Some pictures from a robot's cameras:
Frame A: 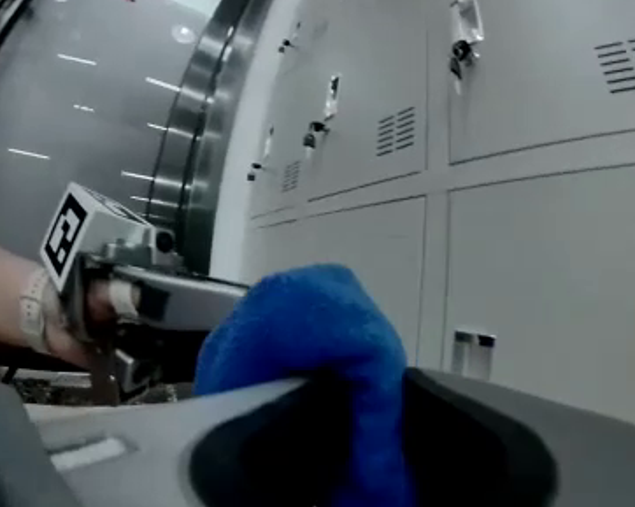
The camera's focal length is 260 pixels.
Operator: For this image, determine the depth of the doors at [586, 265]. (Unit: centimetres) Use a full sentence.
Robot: Seen from the camera, the doors at [586, 265] lie at a depth of 14.4 cm.
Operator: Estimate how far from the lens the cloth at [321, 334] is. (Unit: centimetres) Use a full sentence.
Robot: The cloth at [321, 334] lies at roughly 9.0 cm from the camera.
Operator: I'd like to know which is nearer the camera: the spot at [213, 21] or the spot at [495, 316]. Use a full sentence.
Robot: Between the spot at [213, 21] and the spot at [495, 316], the one closer to the camera is the spot at [495, 316].
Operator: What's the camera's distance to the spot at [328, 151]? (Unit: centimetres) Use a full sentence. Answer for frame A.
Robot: From the lens, the spot at [328, 151] is about 46.4 cm away.
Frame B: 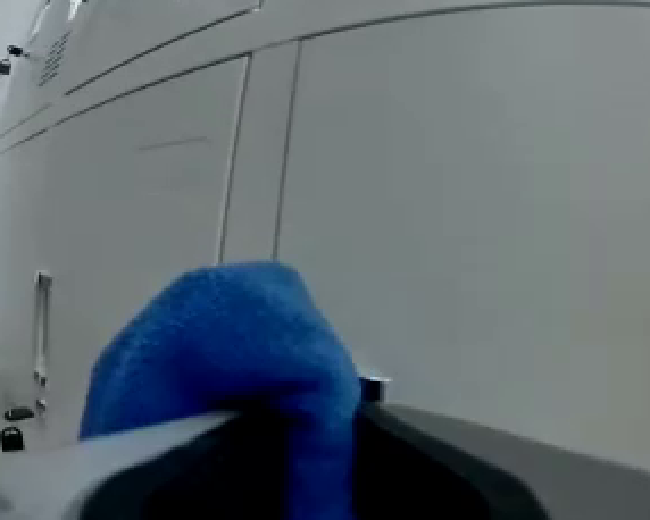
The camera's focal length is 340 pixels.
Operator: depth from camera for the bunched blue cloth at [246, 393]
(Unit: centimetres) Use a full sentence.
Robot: The bunched blue cloth at [246, 393] has a depth from the camera of 9.2 cm.
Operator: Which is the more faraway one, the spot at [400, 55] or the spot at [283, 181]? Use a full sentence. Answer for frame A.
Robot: Of the two, the spot at [400, 55] and the spot at [283, 181], the farther is the spot at [283, 181].
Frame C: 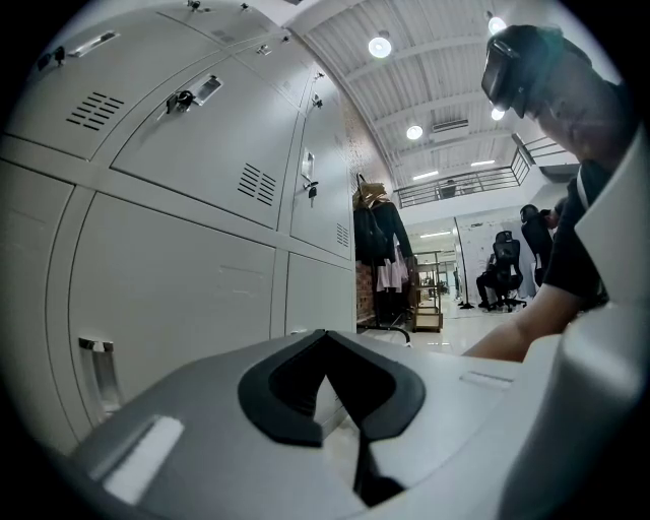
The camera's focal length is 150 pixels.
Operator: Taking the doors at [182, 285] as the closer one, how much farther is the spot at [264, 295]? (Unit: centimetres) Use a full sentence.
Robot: How much farther the spot at [264, 295] is than the doors at [182, 285] from the camera: 8.9 cm.
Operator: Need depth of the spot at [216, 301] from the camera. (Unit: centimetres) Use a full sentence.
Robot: The camera's distance to the spot at [216, 301] comes out to 16.5 cm.
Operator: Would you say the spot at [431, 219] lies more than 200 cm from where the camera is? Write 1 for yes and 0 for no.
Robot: 1
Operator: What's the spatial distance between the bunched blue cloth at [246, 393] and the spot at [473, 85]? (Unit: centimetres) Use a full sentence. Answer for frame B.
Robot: A string stretched from the bunched blue cloth at [246, 393] to the spot at [473, 85] would measure 13.0 cm.
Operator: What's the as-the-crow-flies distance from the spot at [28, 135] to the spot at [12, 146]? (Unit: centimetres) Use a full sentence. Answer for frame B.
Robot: Going straight from the spot at [28, 135] to the spot at [12, 146] covers 7.2 cm.
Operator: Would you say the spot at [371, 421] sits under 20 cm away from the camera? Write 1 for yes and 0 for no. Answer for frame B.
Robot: 1
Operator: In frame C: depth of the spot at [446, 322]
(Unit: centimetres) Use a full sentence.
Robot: Looking through the camera, the spot at [446, 322] is about 159.3 cm away.
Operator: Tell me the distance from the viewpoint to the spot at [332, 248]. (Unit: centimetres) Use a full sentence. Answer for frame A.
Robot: The distance from the camera to the spot at [332, 248] is 42.0 cm.
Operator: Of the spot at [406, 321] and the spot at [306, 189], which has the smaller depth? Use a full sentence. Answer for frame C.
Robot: Between the spot at [406, 321] and the spot at [306, 189], the one more in the foreground is the spot at [306, 189].
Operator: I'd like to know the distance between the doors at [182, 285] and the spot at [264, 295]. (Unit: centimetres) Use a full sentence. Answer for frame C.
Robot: The estimated distance from the spot at [264, 295] to the doors at [182, 285] is 11.5 cm.
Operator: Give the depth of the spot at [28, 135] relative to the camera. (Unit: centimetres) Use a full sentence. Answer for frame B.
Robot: The distance from the camera to the spot at [28, 135] is 32.5 cm.
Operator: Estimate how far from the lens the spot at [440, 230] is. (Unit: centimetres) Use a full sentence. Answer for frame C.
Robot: The spot at [440, 230] has a depth from the camera of 360.1 cm.
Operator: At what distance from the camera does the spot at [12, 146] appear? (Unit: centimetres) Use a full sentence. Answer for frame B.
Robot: Seen from the camera, the spot at [12, 146] lies at a depth of 35.6 cm.
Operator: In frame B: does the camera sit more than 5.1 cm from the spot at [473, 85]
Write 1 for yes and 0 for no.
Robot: 1
